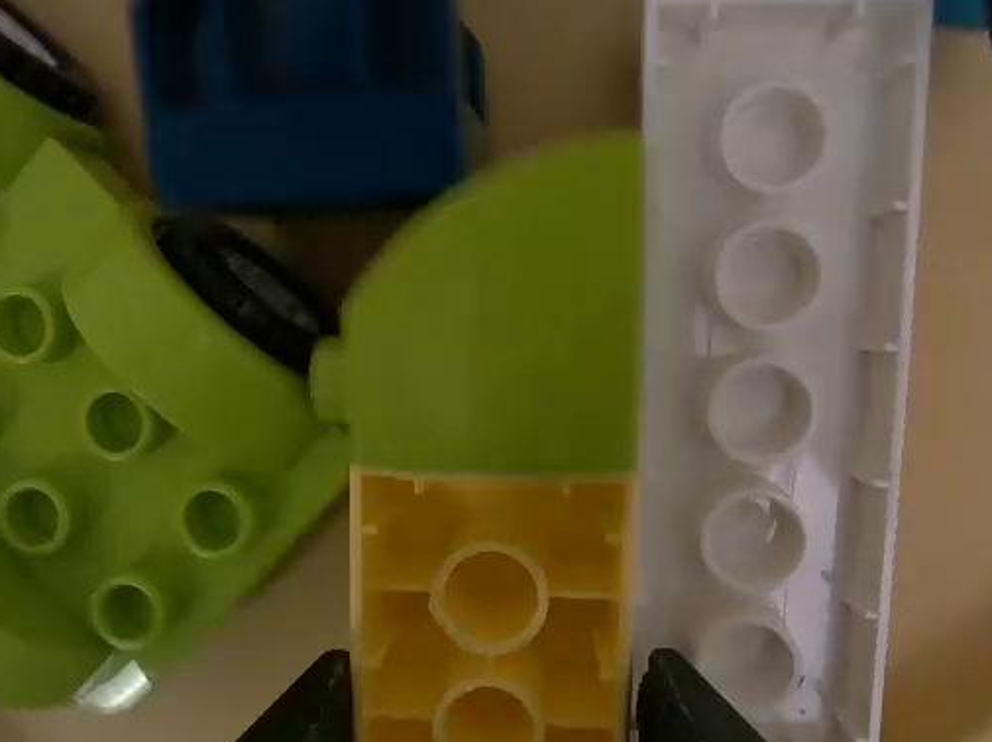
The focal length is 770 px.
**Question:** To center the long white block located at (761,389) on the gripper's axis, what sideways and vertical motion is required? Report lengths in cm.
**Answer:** Right: 3.3 cm and up: 3.4 cm

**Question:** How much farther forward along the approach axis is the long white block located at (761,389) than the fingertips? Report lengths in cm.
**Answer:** About 1.6 cm

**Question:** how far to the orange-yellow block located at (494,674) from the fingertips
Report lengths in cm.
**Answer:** About 2.0 cm

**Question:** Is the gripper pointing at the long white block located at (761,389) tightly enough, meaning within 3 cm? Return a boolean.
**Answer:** False

